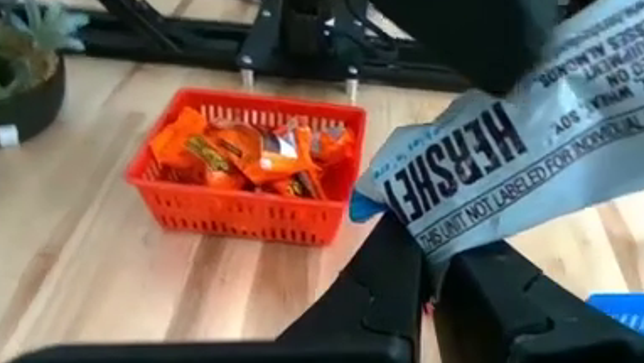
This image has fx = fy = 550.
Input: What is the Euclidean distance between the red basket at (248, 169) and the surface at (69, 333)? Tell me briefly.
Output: Best guess: 0.144 meters.
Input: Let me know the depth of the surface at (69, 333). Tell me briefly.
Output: Estimated at 0.352 meters.
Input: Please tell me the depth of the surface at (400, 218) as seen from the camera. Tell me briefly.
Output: Close to 0.093 meters.
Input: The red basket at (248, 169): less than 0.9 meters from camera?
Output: Yes.
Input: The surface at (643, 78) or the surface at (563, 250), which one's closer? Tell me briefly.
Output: The surface at (643, 78), I think.
